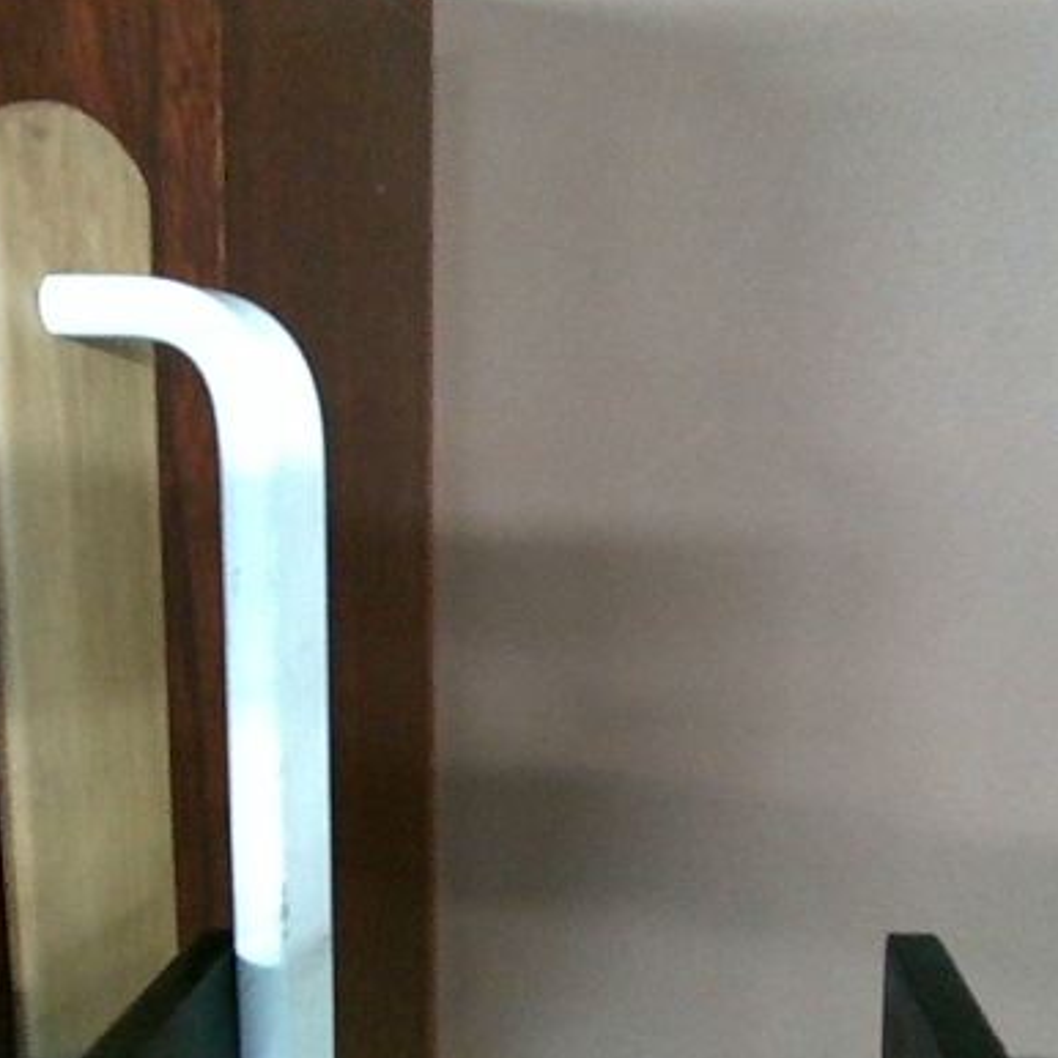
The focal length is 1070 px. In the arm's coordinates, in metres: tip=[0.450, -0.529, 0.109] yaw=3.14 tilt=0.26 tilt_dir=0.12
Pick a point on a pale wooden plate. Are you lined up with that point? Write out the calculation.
Pale wooden plate: pixel (58, 604)
Going straight down, the gripper lands at: (718, 768)
Error right in the picture ≈ -0.060 m
Error up in the picture ≈ 0.063 m
Picture right, in the arm's axes = (cos(yaw), sin(yaw)) = (cos(3.14), sin(3.14)) = (-1.000, 0.002)
Picture up, in the arm's axes = (-sin(yaw), cos(yaw)) = (-0.002, -1.000)
Move = error right × picture right + error up × picture up = -0.060 × (-1.000, 0.002) + 0.063 × (-0.002, -1.000) = (0.060, -0.063) m
Target = tip + move = (0.450, -0.529) + (0.060, -0.063) = (0.510, -0.592) m
Length of the move = √(0.060² + (-0.063)²) = 0.087 m
Lined up (within 0.02 m)? 0.087 ≥ 0.02, so no
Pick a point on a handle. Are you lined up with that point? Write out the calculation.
Handle: pixel (275, 683)
Going straight down, the gripper lands at: (718, 768)
Error right in the picture ≈ -0.025 m
Error up in the picture ≈ 0.054 m
Picture right, in the arm's axes = (cos(yaw), sin(yaw)) = (cos(3.14), sin(3.14)) = (-1.000, 0.002)
Picture up, in the arm's axes = (-sin(yaw), cos(yaw)) = (-0.002, -1.000)
Move = error right × picture right + error up × picture up = -0.025 × (-1.000, 0.002) + 0.054 × (-0.002, -1.000) = (0.025, -0.054) m
Target = tip + move = (0.450, -0.529) + (0.025, -0.054) = (0.475, -0.583) m
Length of the move = √(0.025² + (-0.054)²) = 0.060 m
Lined up (within 0.02 m)? 0.060 ≥ 0.02, so no
